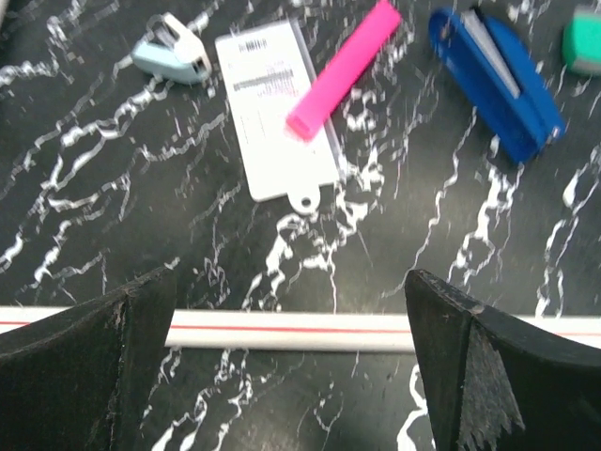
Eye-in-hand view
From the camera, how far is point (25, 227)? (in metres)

approx. 0.343 metres

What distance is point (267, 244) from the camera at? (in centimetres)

approx. 32.2 centimetres

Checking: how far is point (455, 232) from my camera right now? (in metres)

approx. 0.314 metres

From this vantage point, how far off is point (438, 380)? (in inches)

approx. 4.5 inches

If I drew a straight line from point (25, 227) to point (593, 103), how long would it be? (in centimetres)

approx. 49.3 centimetres

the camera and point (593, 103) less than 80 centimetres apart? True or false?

true

